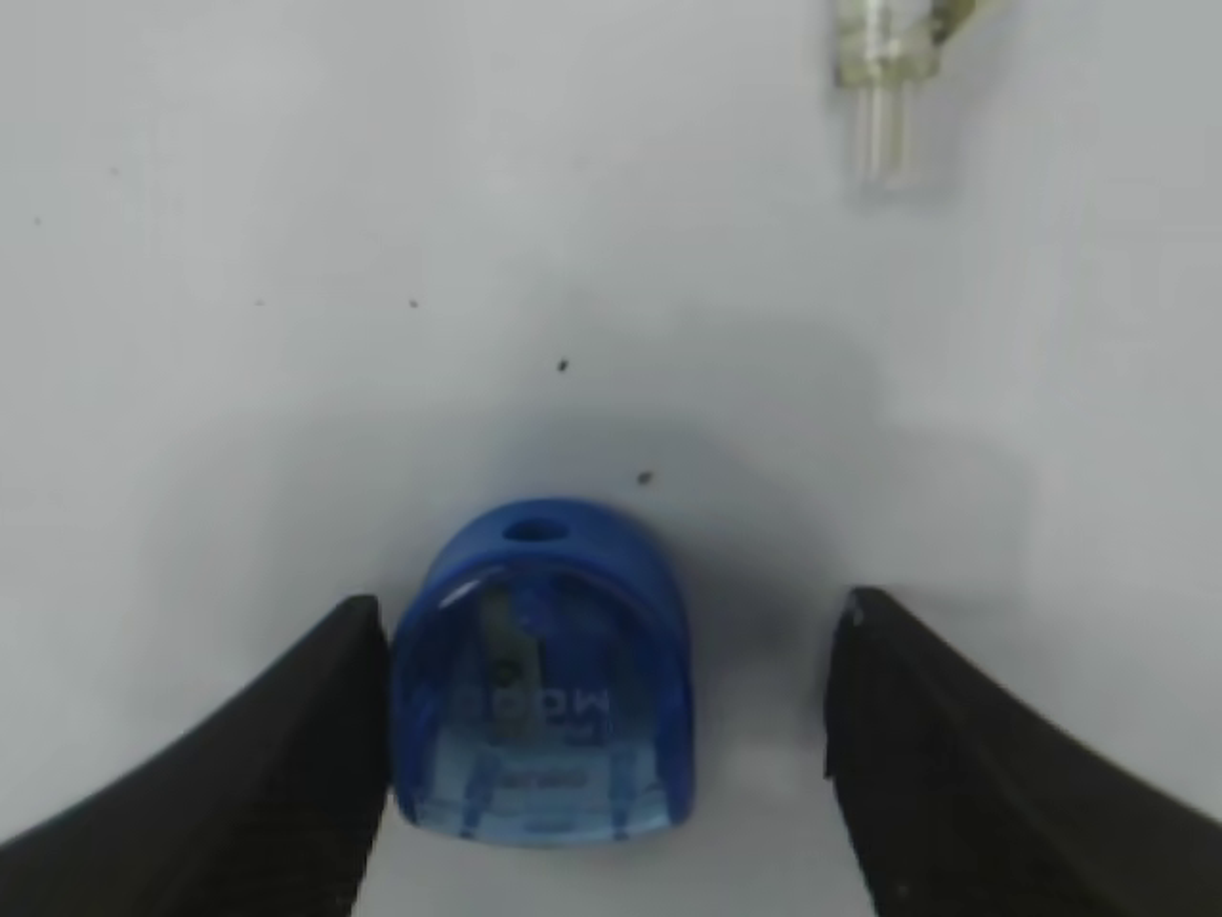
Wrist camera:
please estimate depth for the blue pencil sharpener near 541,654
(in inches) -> Roughly 4.2 in
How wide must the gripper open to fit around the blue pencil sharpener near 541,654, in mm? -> Roughly 34 mm
